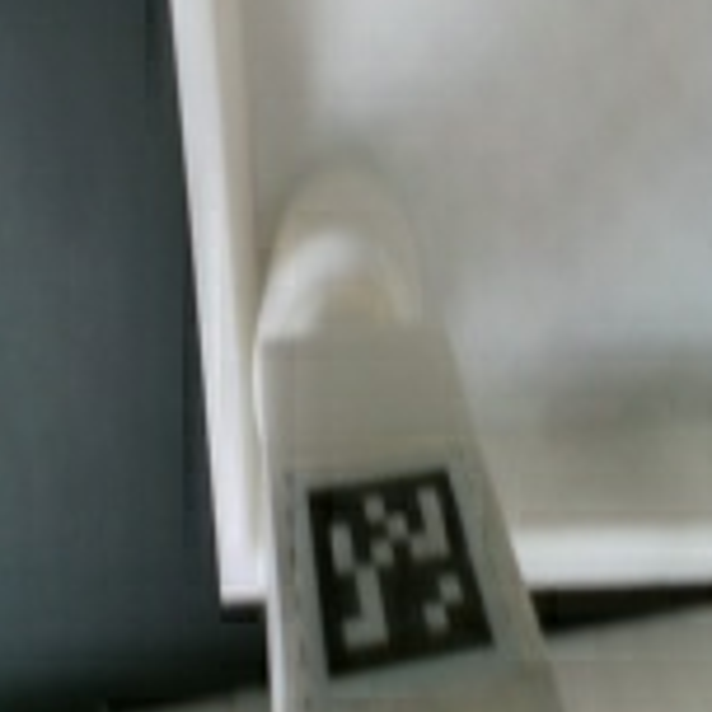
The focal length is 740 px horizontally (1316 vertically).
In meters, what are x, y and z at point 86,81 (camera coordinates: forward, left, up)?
(0.158, 0.056, 0.032)

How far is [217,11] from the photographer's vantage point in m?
0.13

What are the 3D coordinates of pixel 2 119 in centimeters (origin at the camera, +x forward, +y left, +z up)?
(16.1, 7.5, 2.8)

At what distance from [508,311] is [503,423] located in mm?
16

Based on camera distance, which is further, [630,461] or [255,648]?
[255,648]

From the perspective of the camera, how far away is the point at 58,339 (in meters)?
0.17

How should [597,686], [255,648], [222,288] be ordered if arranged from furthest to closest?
[255,648]
[597,686]
[222,288]

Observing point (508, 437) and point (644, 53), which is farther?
point (508, 437)

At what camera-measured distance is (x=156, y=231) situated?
0.546ft

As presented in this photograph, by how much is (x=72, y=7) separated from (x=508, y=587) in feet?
0.37

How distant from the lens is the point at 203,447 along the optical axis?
7.09 inches

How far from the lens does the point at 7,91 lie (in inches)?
6.26

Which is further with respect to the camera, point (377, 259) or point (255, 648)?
point (255, 648)

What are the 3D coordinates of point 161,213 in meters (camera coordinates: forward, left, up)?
(0.165, 0.043, 0.018)

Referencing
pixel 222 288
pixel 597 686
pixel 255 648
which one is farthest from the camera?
pixel 255 648

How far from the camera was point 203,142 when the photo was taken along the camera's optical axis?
135 mm

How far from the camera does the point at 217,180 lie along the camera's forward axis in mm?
137

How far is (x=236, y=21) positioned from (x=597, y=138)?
7.5 centimetres

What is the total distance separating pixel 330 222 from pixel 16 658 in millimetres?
112

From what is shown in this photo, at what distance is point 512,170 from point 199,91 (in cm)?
6.6

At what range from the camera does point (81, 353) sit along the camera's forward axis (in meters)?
0.17

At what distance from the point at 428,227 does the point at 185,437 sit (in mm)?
66

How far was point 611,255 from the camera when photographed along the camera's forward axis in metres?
0.16
